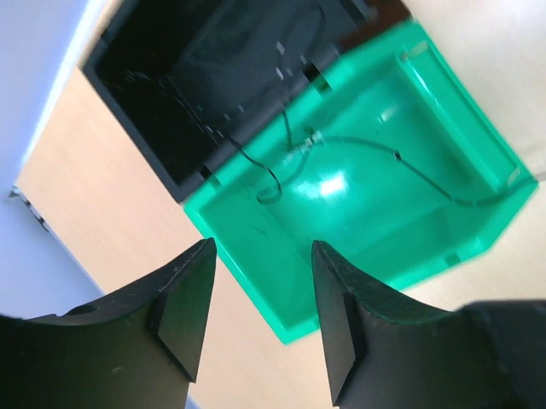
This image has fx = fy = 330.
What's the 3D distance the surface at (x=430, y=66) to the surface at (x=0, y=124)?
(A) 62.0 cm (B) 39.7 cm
B
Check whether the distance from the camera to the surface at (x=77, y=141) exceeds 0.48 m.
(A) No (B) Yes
A
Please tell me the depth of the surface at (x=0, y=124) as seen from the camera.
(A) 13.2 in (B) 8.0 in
A
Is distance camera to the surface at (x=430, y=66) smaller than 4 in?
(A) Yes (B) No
B
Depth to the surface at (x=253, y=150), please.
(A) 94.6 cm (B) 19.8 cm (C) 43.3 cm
B
